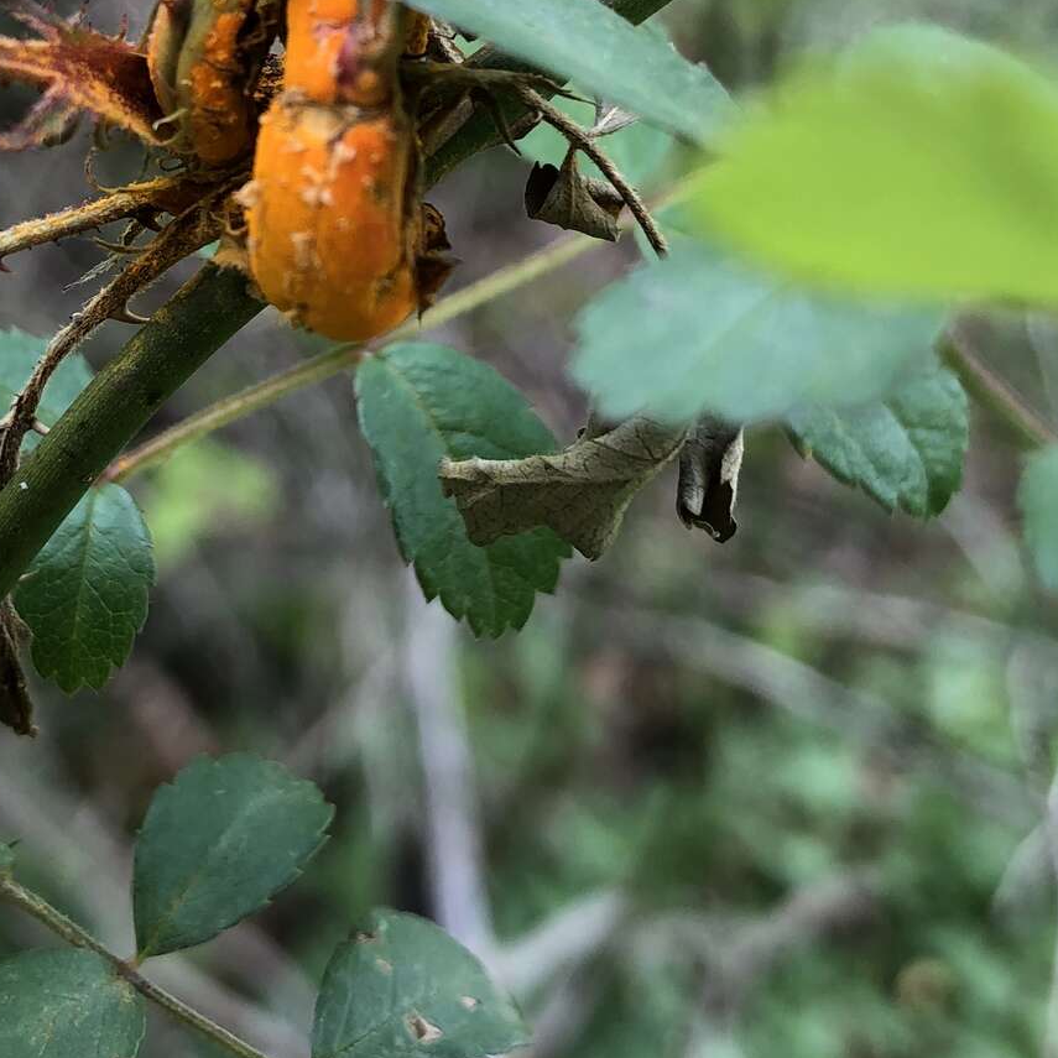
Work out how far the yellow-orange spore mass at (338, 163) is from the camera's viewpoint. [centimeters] Maybe 14.4 centimeters.
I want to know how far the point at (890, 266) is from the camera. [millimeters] The camera is 92 millimeters from the point at (890, 266).
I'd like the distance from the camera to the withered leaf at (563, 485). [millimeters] Around 164 millimeters.
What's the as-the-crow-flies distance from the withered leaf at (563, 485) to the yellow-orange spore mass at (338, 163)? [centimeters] About 3.3 centimeters apart.
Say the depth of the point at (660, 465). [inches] 6.3 inches, roughly.
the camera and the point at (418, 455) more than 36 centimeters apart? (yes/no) No
